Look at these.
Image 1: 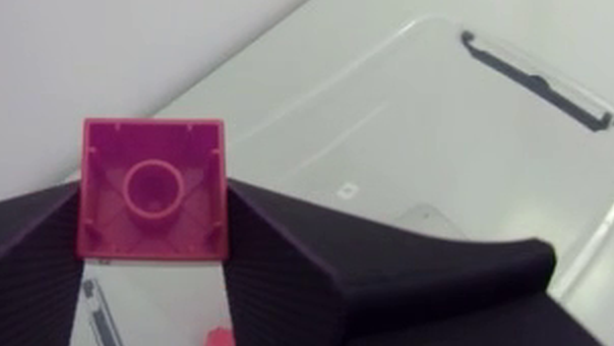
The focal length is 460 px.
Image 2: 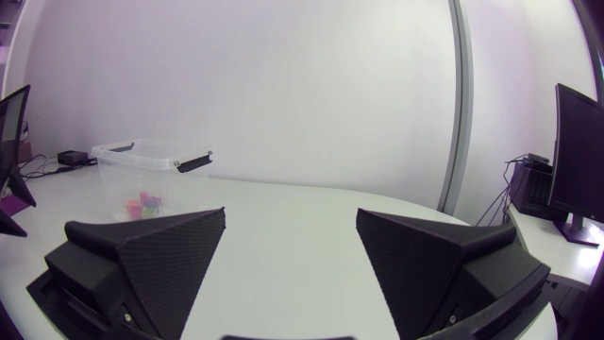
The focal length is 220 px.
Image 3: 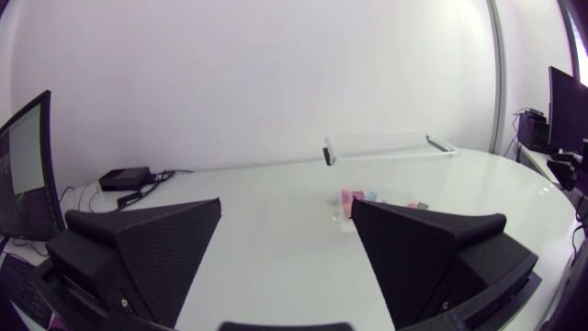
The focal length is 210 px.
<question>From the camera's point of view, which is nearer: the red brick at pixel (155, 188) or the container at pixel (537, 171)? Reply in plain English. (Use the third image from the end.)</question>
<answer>The nearer to the camera, of the red brick at pixel (155, 188) and the container at pixel (537, 171), is the red brick.</answer>
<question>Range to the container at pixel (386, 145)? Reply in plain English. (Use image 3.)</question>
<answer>The container at pixel (386, 145) lies at roughly 49 centimeters from the camera.</answer>
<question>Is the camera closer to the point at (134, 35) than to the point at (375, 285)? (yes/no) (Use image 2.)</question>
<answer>no</answer>
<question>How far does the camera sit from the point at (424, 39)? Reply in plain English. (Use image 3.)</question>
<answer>The distance from the camera to the point at (424, 39) comes out to 68 centimeters.</answer>
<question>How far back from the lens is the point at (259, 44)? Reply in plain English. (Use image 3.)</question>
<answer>The camera is separated from the point at (259, 44) by 66 centimeters.</answer>
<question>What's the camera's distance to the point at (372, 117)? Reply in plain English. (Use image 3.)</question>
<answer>Measured from the camera, the point at (372, 117) is 79 centimeters away.</answer>
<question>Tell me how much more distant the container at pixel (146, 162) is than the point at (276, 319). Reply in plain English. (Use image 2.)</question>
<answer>Depth-wise, the container at pixel (146, 162) exceeds the point at (276, 319) by 8 centimeters.</answer>
